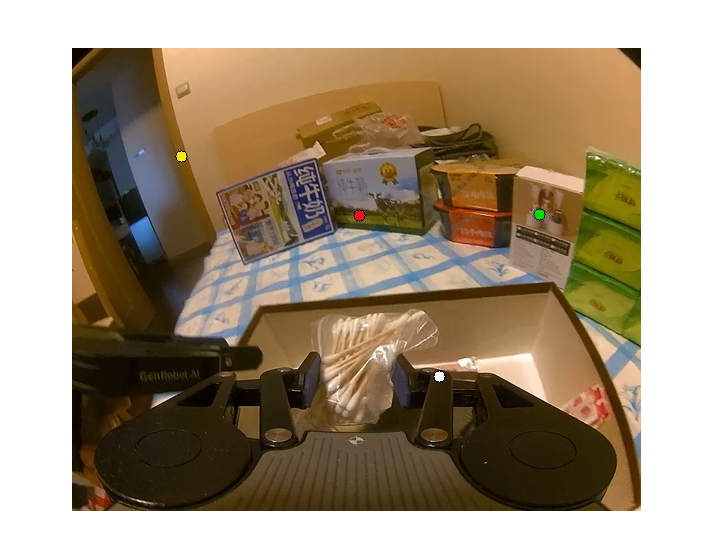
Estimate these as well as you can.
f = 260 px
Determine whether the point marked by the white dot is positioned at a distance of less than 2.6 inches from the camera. no
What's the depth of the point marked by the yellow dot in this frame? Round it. 44 inches
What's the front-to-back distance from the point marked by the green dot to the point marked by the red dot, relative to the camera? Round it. 13 inches
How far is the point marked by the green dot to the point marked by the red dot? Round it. 18 inches
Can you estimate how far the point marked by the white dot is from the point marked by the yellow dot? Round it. 66 inches
